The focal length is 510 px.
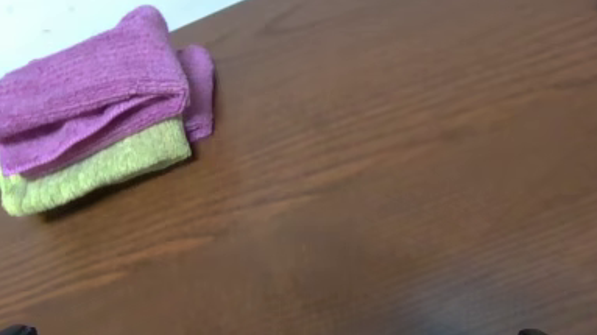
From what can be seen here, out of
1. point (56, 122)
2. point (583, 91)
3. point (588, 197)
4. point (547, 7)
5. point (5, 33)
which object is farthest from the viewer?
point (5, 33)

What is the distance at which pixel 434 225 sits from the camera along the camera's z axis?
0.284 metres

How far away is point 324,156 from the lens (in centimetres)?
35.3

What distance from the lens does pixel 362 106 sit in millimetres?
381

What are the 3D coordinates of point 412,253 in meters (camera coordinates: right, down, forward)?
(0.061, 0.046, 0.276)

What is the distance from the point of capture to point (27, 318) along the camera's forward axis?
325mm

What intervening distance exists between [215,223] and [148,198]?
0.239 feet

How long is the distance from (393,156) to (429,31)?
0.147 metres

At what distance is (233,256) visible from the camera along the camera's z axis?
0.312 meters

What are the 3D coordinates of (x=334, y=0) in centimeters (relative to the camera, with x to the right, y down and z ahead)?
(3.5, -17.0, 52.0)

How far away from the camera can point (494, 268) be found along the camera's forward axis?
25.5cm

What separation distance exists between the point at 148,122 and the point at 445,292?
0.772ft

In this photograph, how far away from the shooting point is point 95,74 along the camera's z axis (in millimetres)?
357

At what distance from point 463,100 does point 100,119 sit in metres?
0.253

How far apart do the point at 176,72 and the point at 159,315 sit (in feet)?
0.571

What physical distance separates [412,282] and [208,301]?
116 millimetres

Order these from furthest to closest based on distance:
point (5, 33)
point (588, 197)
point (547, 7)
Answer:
point (5, 33)
point (547, 7)
point (588, 197)

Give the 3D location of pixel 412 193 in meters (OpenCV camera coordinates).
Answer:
(0.067, 0.016, 0.305)

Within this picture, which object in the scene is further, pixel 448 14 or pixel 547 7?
pixel 448 14

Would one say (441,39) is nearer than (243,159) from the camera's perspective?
No

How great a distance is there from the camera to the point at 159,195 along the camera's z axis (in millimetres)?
378

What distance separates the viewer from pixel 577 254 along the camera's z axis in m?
0.248

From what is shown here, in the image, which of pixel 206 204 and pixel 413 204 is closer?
pixel 413 204
